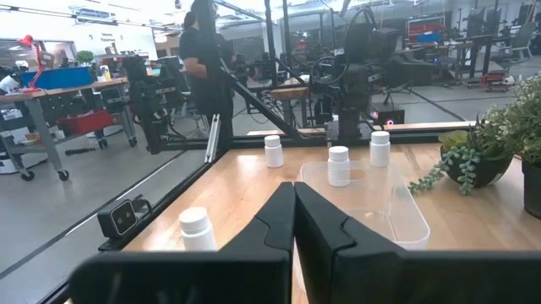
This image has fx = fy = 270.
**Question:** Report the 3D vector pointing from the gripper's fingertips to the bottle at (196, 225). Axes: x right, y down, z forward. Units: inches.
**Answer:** -4.0, 2.8, 8.9

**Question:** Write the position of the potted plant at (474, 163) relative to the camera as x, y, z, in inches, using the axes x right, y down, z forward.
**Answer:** 12.8, 0.7, 16.7

